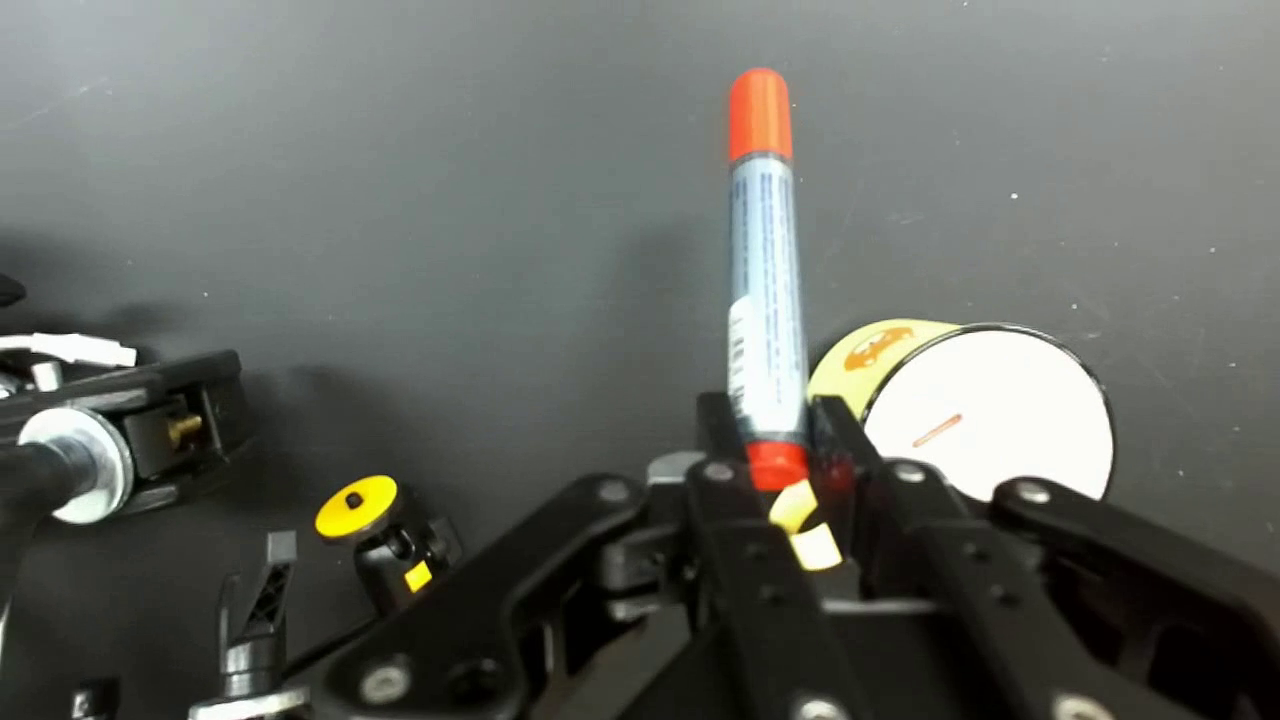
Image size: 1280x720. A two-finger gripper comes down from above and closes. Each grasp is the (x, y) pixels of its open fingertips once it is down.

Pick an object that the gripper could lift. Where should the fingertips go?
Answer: [[351, 456], [394, 538]]

